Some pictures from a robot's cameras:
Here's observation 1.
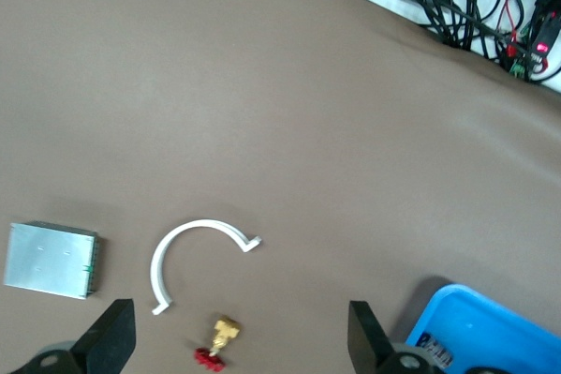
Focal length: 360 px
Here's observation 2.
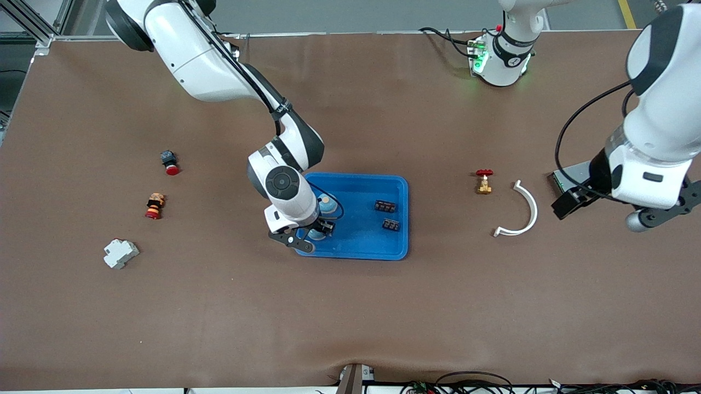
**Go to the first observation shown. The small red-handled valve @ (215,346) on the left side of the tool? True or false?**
true

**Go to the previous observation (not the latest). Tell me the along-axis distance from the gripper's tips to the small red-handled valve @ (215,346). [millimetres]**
The axial distance from the jaws to the small red-handled valve @ (215,346) is 365 mm.

